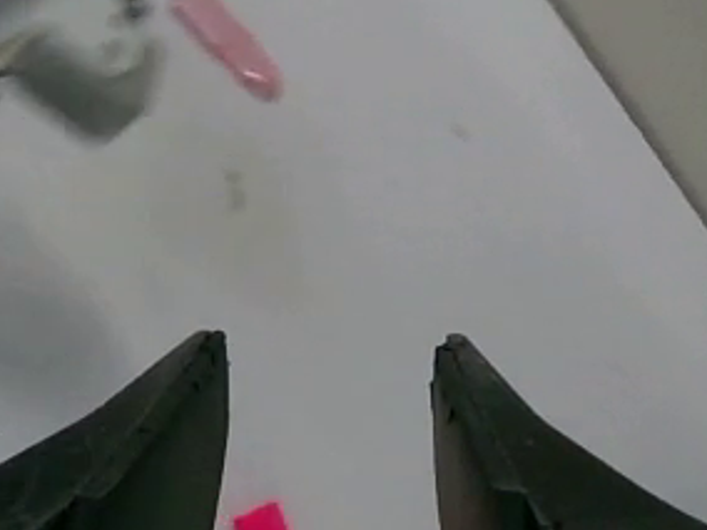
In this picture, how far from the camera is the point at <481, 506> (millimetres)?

About 86 mm.

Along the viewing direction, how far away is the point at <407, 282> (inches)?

About 23.3 in.

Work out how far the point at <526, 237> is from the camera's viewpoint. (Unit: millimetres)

About 640 mm.

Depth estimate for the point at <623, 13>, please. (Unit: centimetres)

About 68.6 cm.

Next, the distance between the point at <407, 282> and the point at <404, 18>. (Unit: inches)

About 7.8 in.

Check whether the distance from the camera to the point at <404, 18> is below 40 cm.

No.

